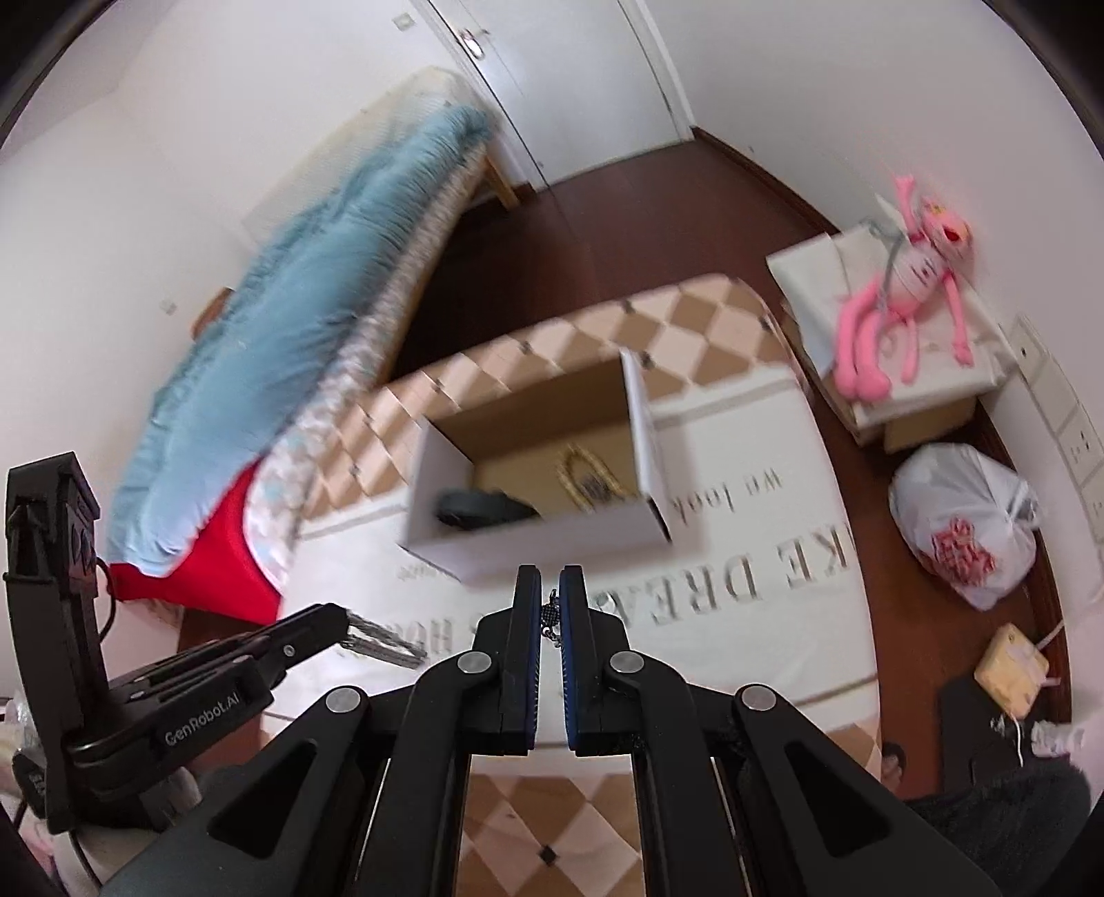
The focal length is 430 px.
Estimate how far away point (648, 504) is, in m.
0.233
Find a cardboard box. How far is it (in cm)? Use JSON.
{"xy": [508, 444], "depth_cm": 37.9}
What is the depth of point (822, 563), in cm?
22.4
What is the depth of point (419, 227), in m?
1.001
